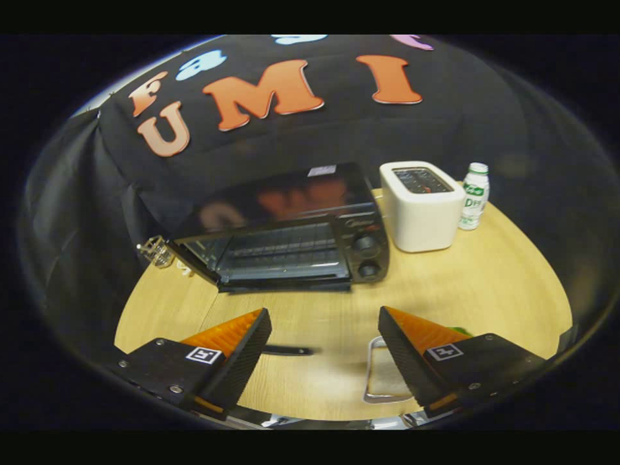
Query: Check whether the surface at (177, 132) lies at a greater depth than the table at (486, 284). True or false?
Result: True.
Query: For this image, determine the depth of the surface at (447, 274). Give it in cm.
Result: 33.0
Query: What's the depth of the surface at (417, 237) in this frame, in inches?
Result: 14.0
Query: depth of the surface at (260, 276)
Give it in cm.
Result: 41.1
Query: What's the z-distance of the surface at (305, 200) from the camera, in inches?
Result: 12.1
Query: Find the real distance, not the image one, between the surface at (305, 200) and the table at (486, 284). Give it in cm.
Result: 37.0
